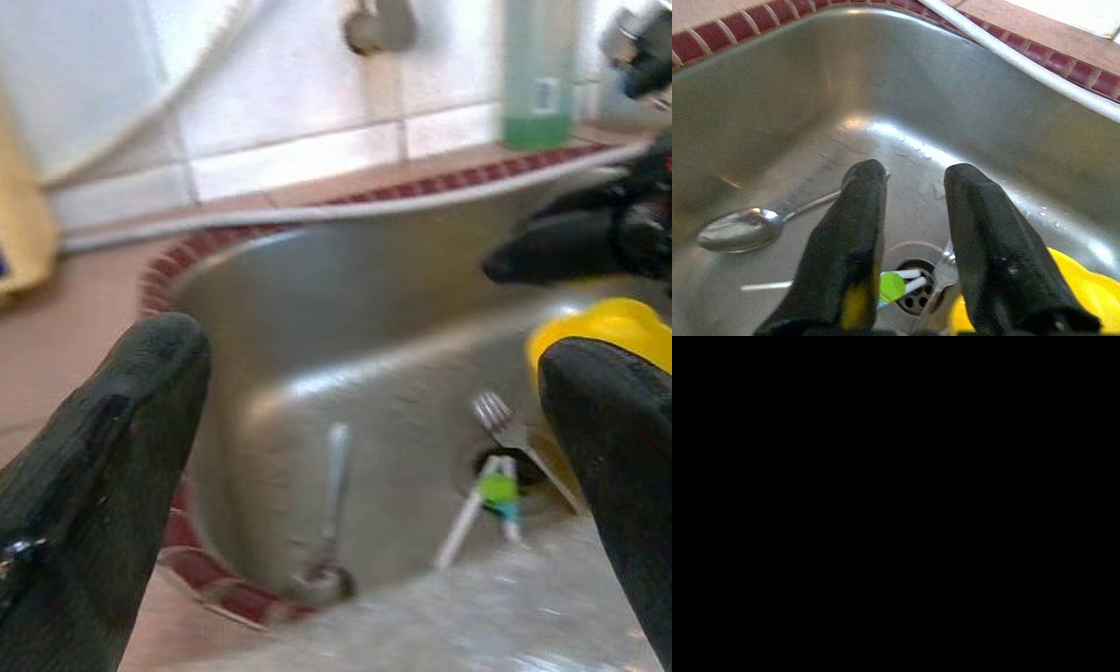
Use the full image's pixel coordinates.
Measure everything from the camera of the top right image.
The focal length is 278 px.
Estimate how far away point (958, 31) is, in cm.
23.0
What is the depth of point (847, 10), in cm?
24.9
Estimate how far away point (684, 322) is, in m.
0.217
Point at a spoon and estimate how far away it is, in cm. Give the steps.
Location: (749, 226)
Edges: (766, 209), (773, 242)
Size in the image = √((773 - 766)² + (242 - 209)²) = 34 px
True size ≈ 3.3 cm
Depth = focal length · true size / size in the image = 278 · 3.3 / 34 = 27.0 cm
